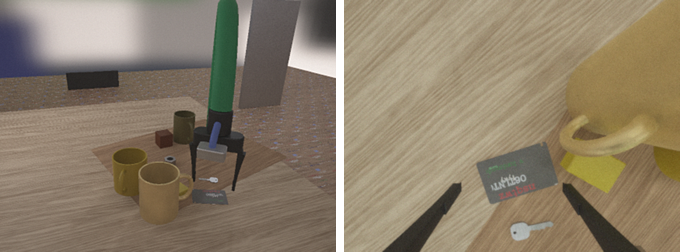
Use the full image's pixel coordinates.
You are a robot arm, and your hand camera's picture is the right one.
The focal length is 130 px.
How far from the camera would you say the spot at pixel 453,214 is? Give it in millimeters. Depth: 160 mm.
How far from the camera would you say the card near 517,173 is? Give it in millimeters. Depth: 154 mm.
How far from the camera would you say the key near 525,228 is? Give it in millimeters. Depth: 158 mm.
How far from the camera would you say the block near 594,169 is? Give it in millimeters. Depth: 133 mm.
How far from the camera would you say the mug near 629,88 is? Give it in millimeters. Depth: 68 mm.
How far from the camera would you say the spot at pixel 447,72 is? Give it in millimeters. Depth: 146 mm.
